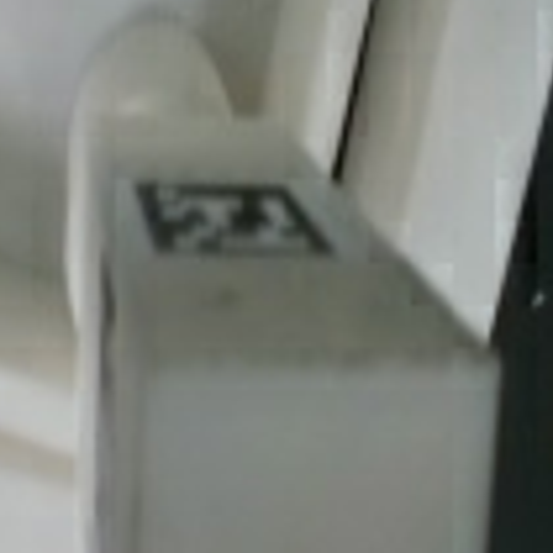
(1) Give the depth of the spot at pixel (550, 450) relative to the camera. A rough figure will do.
Solution: It's about 8 in away.
(2) What's the depth of the spot at pixel (229, 186) in this frame? A rough figure will do.
Solution: About 4 in.
(3) What is the depth value of the spot at pixel (329, 218)? A rough figure will do.
Solution: 4 in or so.
(4) does the camera sit more than 10 in from the spot at pixel (402, 92)
(yes/no)
Solution: No.
